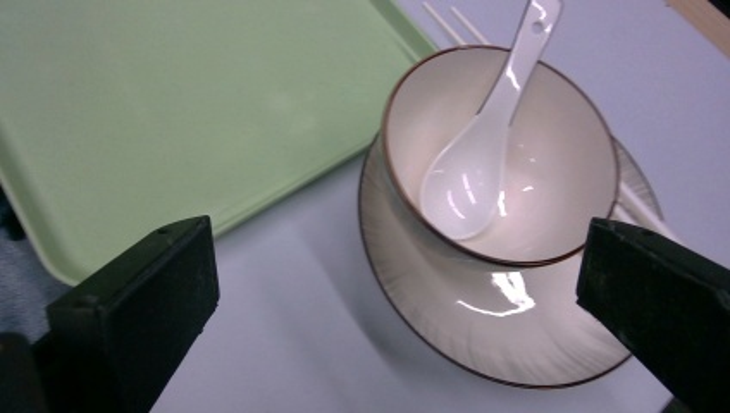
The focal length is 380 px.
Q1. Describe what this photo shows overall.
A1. A bowl with a spoon in it rests on a plate on a pale table, with chopsticks close by. A flat tray lies to the left, and two dark gripper fingers reach in from the lower corners.

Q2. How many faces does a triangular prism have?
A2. Five faces

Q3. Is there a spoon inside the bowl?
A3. Yes, a spoon is resting inside the bowl.

Q4. Estimate the camera's range to the matching shallow plate at (482, 332).
A4. About 188 mm.

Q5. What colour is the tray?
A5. Light green

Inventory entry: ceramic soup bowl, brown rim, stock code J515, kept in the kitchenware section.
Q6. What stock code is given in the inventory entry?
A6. The stock code given is J515.

Q7. So how far is the matching shallow plate at (482, 332) from the pale lilac table cover at (295, 345)?
A7. About 97 mm.

Q8. Which is further off, the spot at pixel (644, 24) or the pale lilac table cover at (295, 345)?
A8. The spot at pixel (644, 24).

